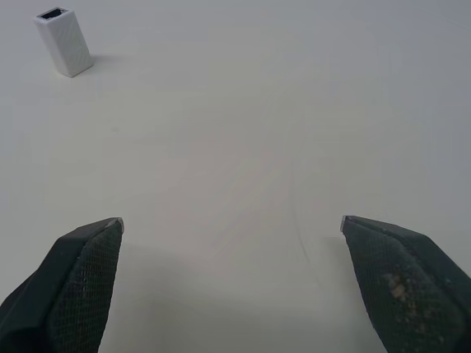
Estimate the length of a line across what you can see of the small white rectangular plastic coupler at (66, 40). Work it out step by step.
Physical span ≈ 2.2 cm
Edge pixels: (48, 49), (81, 34)
Span in the image = √((81 − 48)² + (49 − 34)²) = 36 px
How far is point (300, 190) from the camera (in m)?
0.132
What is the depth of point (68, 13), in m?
0.183
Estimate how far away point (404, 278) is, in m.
0.069
